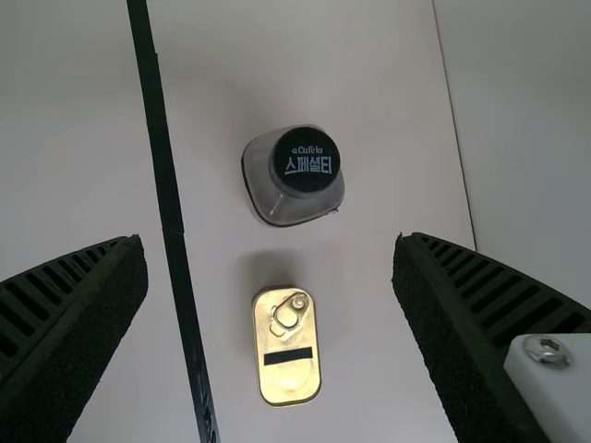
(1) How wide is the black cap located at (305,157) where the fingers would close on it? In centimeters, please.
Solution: 3.9 centimeters
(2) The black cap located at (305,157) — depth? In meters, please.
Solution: 0.203 meters
